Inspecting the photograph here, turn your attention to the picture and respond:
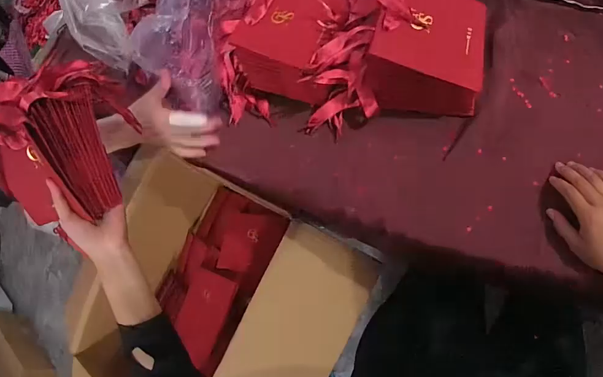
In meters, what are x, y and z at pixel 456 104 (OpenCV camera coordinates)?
(0.190, -0.101, 0.427)

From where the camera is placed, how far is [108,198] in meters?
0.405

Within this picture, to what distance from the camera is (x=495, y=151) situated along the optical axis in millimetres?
423

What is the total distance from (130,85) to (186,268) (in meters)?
0.445

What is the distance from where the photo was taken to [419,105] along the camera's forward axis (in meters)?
0.447

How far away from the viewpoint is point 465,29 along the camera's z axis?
40.9cm

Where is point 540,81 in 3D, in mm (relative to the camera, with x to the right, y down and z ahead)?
(318, -137, 416)

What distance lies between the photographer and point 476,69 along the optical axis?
408mm

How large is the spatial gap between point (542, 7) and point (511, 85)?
0.510ft

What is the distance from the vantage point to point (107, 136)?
23.53 inches

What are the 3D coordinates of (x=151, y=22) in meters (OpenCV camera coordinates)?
(-0.261, -0.258, 0.549)

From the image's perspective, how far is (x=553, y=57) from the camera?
16.38 inches

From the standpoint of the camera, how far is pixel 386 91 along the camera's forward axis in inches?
17.82

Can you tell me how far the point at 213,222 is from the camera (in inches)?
37.01
